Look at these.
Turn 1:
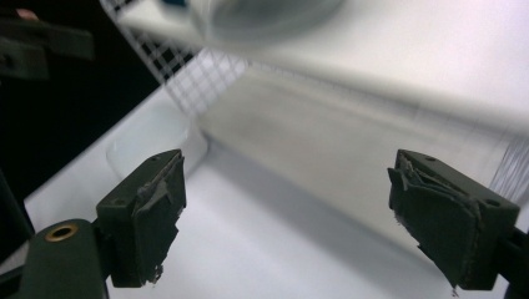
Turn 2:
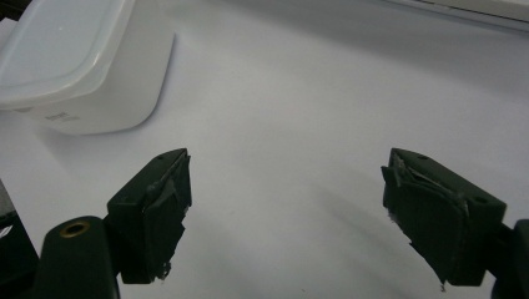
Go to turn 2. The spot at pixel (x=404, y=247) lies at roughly 13cm from the camera.
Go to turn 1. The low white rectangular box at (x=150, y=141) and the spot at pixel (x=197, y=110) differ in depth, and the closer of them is the low white rectangular box at (x=150, y=141).
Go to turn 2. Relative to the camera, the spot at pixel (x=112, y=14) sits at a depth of 18cm.
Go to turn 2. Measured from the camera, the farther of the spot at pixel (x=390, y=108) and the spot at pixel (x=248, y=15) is the spot at pixel (x=248, y=15).
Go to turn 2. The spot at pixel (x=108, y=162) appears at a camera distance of 22cm.
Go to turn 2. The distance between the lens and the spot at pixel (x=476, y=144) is 14cm.
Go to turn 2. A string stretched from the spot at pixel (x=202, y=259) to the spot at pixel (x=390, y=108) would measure 14cm.
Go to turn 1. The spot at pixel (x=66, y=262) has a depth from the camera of 5cm.
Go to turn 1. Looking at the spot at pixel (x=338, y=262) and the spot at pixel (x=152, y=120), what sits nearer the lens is the spot at pixel (x=338, y=262).
